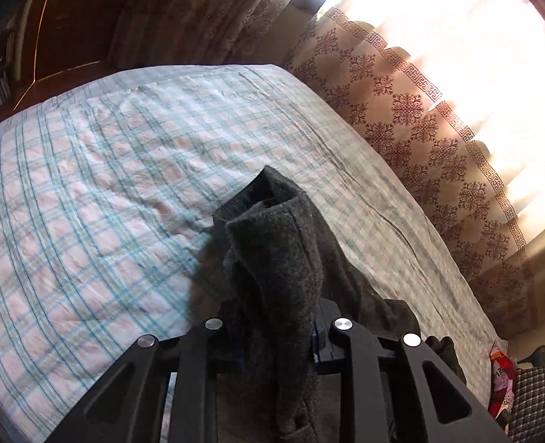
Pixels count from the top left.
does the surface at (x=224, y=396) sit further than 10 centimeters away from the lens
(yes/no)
yes
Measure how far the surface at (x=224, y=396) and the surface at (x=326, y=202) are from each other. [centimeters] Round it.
approx 30 centimeters
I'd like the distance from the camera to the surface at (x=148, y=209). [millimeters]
Depth: 188 millimeters.
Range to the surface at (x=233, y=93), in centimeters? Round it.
Roughly 36 centimeters from the viewpoint.
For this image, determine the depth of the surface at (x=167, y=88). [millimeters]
281 millimeters or so.
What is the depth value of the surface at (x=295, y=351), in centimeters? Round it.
I'd say 8 centimeters.
